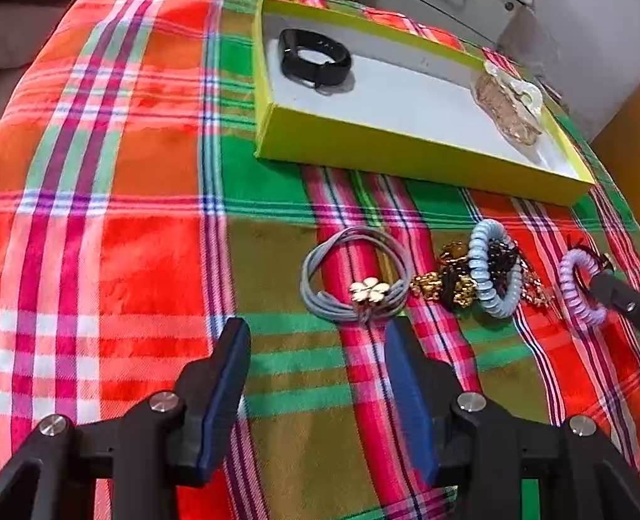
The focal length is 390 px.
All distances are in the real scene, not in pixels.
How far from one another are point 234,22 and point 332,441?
29.5 centimetres

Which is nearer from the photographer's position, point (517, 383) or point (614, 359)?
point (517, 383)

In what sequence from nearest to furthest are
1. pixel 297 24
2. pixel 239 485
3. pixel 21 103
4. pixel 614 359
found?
pixel 239 485 < pixel 21 103 < pixel 614 359 < pixel 297 24

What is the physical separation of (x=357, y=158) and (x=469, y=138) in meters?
0.13

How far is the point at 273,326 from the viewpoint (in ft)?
0.49

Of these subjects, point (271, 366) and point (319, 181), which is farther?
point (319, 181)

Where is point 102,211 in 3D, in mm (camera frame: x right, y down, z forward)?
(-92, -19, 144)

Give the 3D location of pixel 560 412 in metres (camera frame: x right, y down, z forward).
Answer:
(0.130, 0.086, 0.170)

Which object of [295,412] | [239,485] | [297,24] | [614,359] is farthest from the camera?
[297,24]

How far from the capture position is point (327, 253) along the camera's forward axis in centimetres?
17.5

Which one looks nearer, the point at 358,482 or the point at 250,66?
the point at 358,482

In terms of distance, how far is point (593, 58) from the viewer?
1.01 meters

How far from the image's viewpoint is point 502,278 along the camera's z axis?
186 millimetres

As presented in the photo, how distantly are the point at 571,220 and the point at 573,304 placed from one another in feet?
0.37

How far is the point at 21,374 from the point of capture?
10.1 centimetres

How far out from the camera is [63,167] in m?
0.15

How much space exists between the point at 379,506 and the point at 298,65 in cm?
24.6

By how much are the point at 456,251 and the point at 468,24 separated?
0.89 metres

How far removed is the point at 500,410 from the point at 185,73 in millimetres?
235

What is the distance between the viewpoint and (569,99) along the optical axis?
1.17 meters

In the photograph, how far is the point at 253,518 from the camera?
0.354 feet

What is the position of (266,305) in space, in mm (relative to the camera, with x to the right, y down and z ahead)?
(-21, 18, 152)

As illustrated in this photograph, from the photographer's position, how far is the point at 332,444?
133 millimetres
